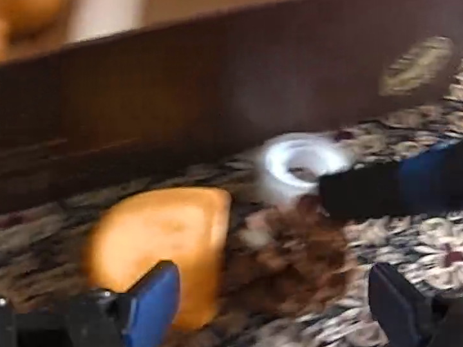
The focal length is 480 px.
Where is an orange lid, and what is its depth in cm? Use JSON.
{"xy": [161, 241], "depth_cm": 19.2}
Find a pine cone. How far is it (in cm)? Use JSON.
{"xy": [290, 248], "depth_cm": 17.7}
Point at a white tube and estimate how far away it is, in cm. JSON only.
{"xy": [107, 2], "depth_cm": 27.4}
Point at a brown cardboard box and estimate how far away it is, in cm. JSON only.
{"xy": [161, 107], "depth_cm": 18.6}
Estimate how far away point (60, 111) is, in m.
0.163
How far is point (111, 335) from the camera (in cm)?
8.0
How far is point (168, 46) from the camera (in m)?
0.156
